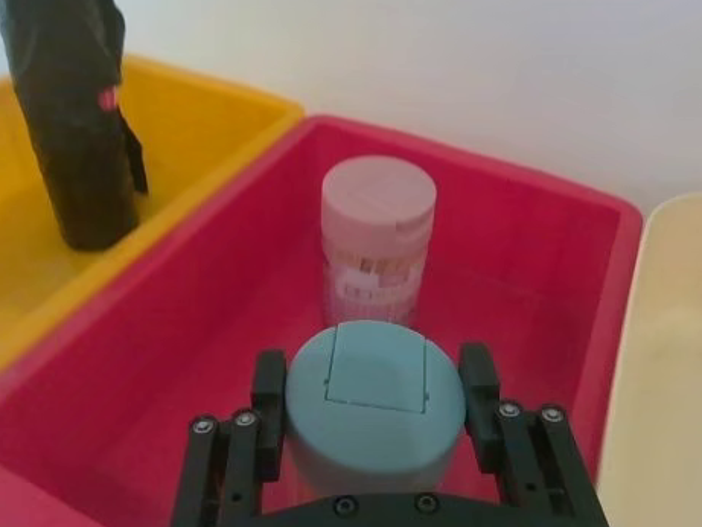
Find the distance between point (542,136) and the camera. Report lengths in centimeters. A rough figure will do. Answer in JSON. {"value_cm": 38}
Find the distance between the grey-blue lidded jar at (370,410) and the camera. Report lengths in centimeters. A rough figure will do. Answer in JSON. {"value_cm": 16}
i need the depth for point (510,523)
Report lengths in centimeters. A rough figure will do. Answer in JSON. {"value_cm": 11}
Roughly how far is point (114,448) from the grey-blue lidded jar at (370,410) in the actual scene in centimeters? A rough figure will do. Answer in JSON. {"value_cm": 14}
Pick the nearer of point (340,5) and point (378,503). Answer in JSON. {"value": "point (378,503)"}
